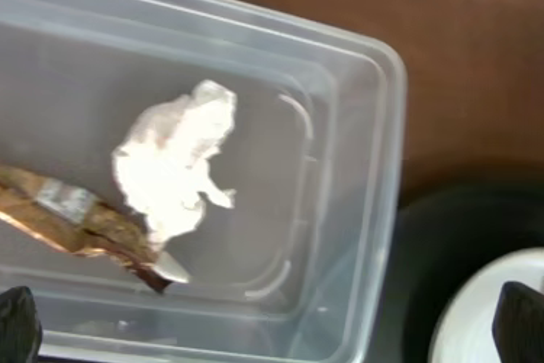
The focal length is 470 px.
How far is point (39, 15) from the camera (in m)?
0.319
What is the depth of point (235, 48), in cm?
33.4
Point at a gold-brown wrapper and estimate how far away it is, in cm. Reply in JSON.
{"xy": [45, 206], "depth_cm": 29.1}
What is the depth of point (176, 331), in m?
0.284
